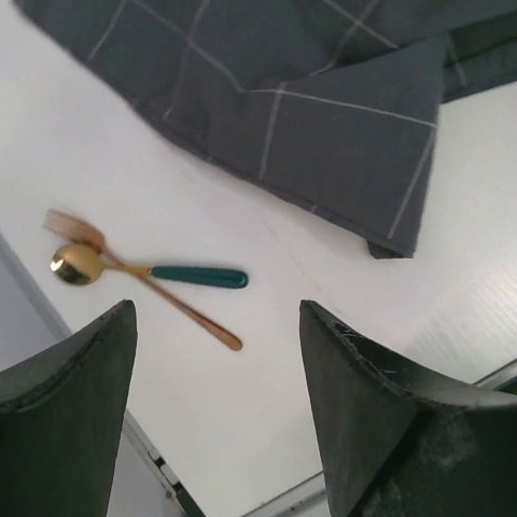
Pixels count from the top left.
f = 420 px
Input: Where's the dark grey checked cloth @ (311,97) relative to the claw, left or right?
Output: right
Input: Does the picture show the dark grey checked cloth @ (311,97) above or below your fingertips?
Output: above
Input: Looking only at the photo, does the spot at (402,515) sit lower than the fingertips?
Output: yes
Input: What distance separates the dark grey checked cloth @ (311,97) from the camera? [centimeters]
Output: 27.3 cm
